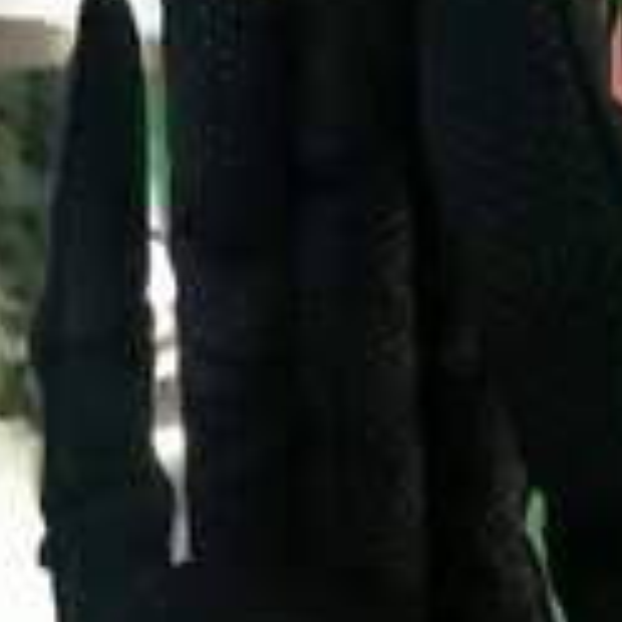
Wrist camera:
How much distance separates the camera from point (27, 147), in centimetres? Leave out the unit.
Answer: 238.1
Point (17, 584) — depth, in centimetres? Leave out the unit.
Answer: 253.0
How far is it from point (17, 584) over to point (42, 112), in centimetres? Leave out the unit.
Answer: 120.0
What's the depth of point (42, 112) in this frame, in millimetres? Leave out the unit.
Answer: 2362
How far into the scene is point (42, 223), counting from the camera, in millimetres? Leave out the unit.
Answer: 2424
